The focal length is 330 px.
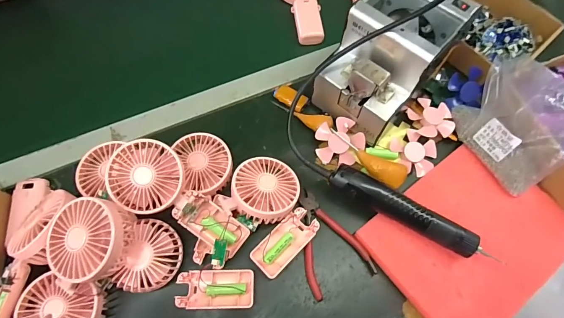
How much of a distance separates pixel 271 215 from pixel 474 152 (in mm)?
313

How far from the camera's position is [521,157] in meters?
0.443

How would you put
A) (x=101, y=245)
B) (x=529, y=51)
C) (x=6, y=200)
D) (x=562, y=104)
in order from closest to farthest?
1. (x=101, y=245)
2. (x=562, y=104)
3. (x=6, y=200)
4. (x=529, y=51)

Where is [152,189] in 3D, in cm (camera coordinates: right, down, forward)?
(-15.3, 3.7, 38.8)

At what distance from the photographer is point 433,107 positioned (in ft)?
1.706

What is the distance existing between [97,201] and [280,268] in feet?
0.739

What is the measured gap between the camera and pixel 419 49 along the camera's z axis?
0.398 m

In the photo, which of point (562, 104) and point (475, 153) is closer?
point (562, 104)

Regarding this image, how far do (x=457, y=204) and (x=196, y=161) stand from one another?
14.45 inches

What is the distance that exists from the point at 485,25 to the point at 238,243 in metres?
0.546

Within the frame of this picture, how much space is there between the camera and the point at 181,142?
1.491 feet

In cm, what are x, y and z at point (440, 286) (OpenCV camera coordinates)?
(20.7, 16.6, 41.2)

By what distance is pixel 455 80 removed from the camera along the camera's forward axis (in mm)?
512

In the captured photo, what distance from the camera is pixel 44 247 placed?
1.189ft

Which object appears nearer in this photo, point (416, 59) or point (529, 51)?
point (416, 59)

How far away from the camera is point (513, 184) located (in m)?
0.445

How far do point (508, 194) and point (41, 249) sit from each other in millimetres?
592

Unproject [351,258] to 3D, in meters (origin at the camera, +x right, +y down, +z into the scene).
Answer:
(0.095, 0.135, 0.433)

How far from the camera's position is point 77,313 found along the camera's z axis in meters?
0.380

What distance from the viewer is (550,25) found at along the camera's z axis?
54.0 centimetres

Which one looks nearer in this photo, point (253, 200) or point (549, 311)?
point (253, 200)

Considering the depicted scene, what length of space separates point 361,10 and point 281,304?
38.6 centimetres

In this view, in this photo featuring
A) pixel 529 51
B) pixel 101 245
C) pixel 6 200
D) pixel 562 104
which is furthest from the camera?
pixel 529 51
